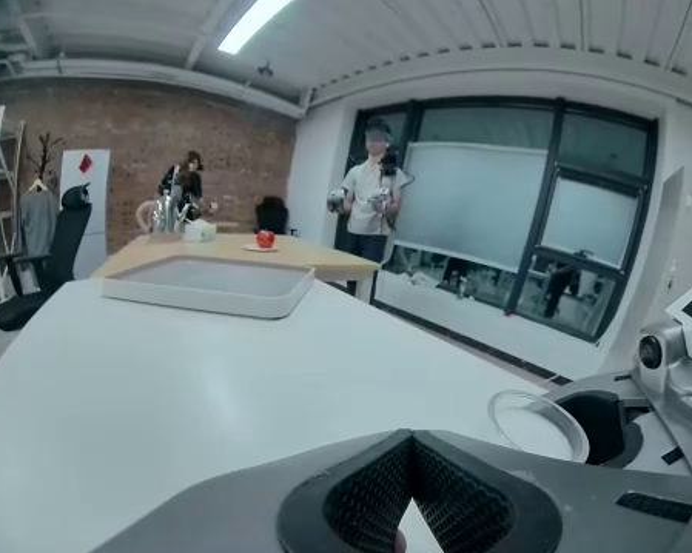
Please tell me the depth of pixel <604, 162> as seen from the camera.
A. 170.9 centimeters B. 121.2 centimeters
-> B.
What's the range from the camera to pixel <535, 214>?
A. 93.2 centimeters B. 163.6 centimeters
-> B.
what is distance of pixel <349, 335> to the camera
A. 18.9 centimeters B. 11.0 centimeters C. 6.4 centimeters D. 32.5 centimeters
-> D.
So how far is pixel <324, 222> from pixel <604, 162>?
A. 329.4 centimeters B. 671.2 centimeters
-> A.
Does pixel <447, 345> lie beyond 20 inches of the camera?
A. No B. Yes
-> A.
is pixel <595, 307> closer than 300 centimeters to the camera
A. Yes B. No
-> A.
